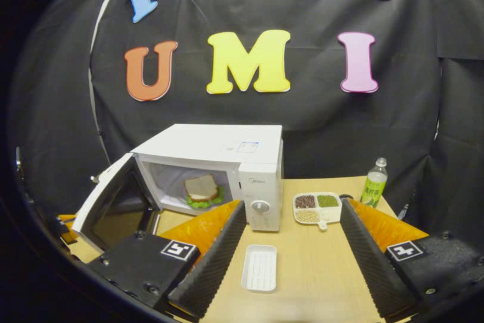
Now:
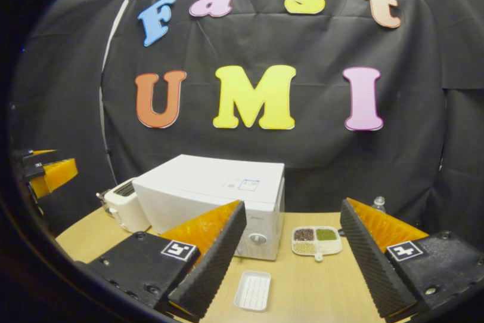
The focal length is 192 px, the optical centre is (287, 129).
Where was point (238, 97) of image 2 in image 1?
[231, 62]
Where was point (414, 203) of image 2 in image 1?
[411, 170]
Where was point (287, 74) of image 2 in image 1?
[281, 38]
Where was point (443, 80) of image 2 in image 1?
[438, 49]
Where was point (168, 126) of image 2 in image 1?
[160, 97]
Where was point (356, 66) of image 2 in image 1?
[351, 31]
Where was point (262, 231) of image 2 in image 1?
[265, 197]
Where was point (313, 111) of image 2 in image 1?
[308, 73]
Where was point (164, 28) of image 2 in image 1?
[154, 3]
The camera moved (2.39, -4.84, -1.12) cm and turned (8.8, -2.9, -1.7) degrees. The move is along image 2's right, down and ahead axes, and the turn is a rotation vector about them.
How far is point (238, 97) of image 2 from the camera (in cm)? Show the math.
In image 1: (231, 62)
Lens distortion: too large to triangulate
Depth by eye ≈ 78.9 cm
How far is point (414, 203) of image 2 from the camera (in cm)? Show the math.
In image 1: (411, 170)
Lens distortion: too large to triangulate
Depth by eye ≈ 74.9 cm
